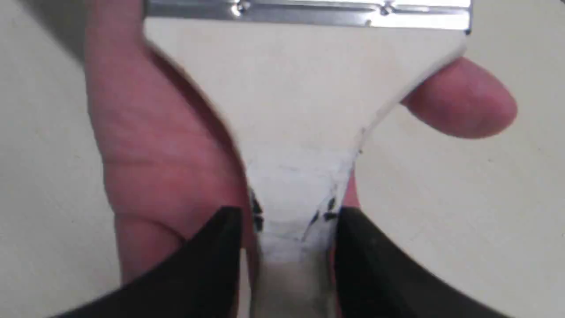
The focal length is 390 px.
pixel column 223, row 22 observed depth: 0.097 m
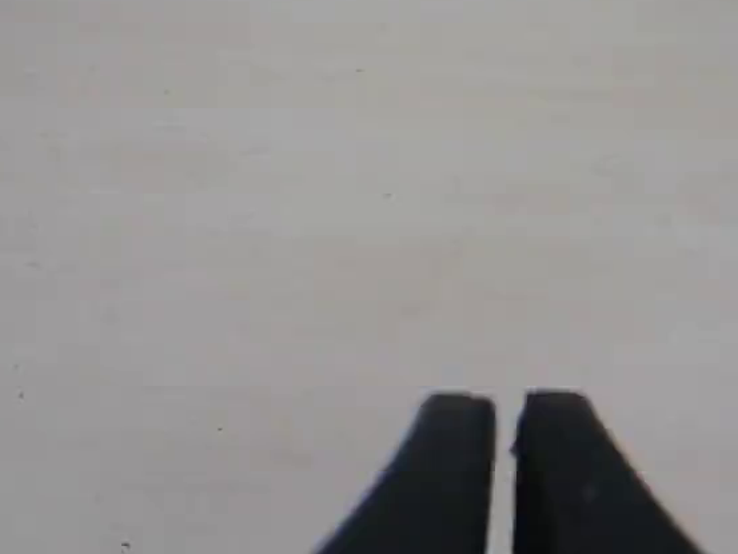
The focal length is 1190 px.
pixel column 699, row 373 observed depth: 0.384 m
